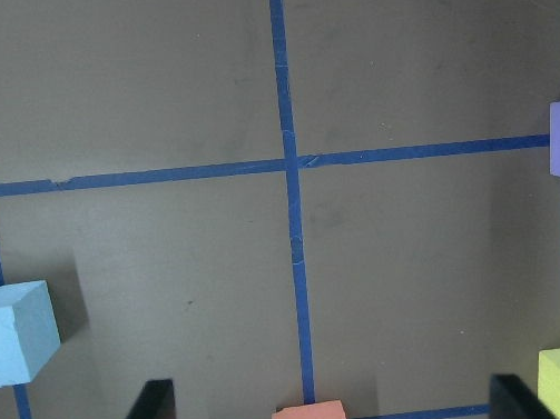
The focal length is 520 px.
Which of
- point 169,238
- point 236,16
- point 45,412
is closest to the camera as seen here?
point 236,16

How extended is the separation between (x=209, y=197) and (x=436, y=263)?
7.84 inches

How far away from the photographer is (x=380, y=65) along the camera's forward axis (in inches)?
15.92

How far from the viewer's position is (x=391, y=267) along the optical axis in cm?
43.8

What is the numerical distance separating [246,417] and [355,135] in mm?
264

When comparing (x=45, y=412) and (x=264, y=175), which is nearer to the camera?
(x=264, y=175)

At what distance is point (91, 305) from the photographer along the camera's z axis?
436 mm

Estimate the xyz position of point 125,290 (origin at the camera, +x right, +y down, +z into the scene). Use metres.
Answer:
(-0.128, 0.067, 0.434)

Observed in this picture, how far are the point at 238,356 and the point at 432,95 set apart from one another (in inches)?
10.70

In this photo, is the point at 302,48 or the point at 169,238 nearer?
the point at 302,48

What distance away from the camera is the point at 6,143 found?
40.7cm

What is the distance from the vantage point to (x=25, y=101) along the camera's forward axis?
0.401 meters

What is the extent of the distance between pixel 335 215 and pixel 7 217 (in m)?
0.264

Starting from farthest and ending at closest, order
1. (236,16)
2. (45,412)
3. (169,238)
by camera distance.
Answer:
(45,412) > (169,238) > (236,16)

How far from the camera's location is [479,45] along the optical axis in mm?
404

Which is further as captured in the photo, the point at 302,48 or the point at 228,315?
the point at 228,315

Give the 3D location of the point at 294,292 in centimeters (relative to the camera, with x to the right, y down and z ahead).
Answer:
(1.2, 7.1, 43.9)

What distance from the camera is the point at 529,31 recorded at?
40.3 cm

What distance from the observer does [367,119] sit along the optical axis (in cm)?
41.2

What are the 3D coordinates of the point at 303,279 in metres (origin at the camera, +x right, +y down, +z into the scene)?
(0.020, 0.059, 0.437)

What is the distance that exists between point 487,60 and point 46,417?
0.476 meters

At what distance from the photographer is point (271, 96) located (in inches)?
16.00

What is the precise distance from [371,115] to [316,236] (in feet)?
0.355
